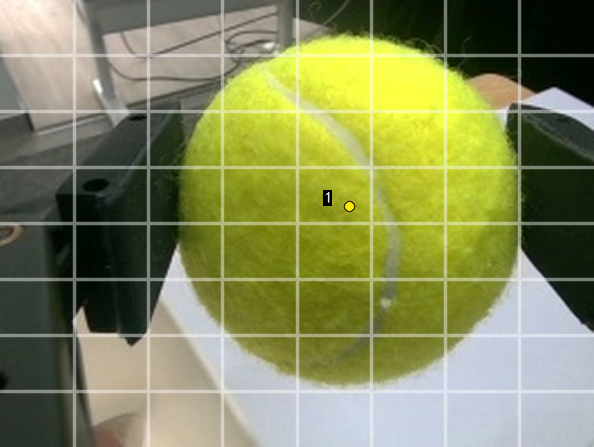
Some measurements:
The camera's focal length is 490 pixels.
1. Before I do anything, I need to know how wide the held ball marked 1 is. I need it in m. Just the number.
0.067
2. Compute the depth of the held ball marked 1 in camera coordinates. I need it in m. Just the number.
0.080
